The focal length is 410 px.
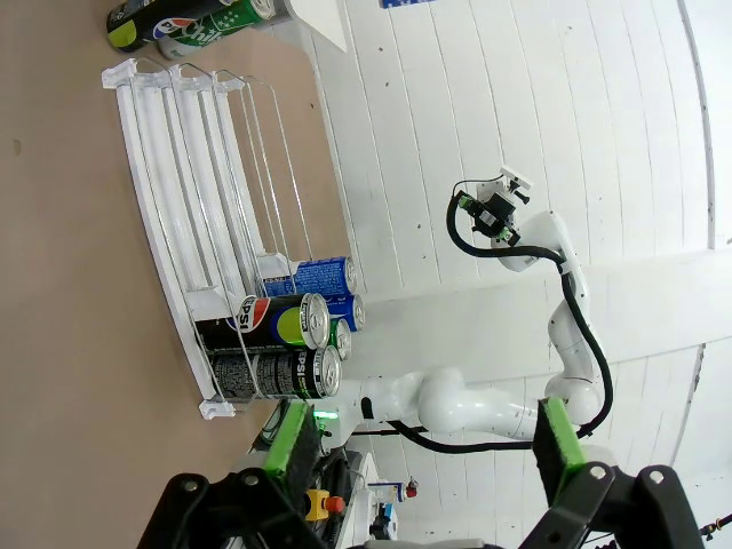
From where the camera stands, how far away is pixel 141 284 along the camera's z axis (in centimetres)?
35.5

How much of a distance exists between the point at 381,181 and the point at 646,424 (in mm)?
2050

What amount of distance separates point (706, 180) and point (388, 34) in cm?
169.2

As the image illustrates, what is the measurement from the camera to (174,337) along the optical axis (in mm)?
395

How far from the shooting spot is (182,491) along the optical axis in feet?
0.282

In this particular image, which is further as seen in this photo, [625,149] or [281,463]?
[625,149]

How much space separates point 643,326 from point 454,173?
121.9 centimetres

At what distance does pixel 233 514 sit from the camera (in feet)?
0.284

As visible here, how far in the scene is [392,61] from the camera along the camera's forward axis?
168.6 cm

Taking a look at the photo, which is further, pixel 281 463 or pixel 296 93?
pixel 296 93

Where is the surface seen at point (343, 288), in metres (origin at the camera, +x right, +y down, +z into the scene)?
(-0.026, 0.015, 0.520)

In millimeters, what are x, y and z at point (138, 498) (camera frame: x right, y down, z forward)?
(-205, 201, 300)

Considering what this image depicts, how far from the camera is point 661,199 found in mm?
1586

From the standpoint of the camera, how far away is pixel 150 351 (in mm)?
358

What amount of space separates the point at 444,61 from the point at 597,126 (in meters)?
0.754

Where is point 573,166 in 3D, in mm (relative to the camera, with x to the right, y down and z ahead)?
(941, -497, 1656)

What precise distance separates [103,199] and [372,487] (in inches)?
44.54

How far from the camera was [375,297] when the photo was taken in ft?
6.730

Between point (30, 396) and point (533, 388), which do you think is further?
point (533, 388)

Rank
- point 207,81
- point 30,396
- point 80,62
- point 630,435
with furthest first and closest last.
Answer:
1. point 630,435
2. point 207,81
3. point 80,62
4. point 30,396

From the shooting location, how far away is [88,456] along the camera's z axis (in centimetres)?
25.9

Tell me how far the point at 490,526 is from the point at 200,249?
2.707 meters

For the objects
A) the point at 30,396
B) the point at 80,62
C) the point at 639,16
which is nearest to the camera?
the point at 30,396
